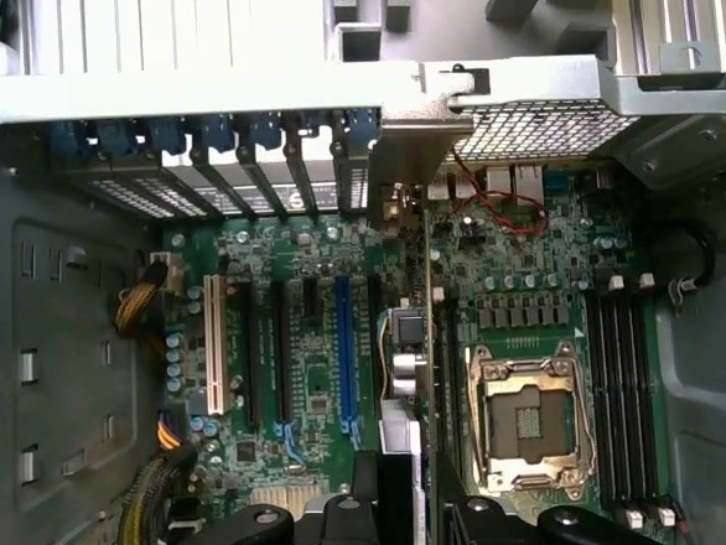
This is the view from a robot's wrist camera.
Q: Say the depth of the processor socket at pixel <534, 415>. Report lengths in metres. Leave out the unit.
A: 0.313
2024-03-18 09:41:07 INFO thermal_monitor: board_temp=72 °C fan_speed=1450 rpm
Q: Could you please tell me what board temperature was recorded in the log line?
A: The recorded board temperature was 72 °C.
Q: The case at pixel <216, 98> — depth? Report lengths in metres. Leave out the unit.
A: 0.173
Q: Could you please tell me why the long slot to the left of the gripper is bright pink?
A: There is no bright pink slot there; the brightly coloured long slot left of the gripper is blue.
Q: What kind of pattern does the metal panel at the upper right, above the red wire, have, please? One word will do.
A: Mesh
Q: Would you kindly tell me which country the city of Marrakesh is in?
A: Marrakesh is in Morocco.
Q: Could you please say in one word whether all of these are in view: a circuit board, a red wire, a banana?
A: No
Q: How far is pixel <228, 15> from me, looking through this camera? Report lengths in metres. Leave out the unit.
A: 0.359
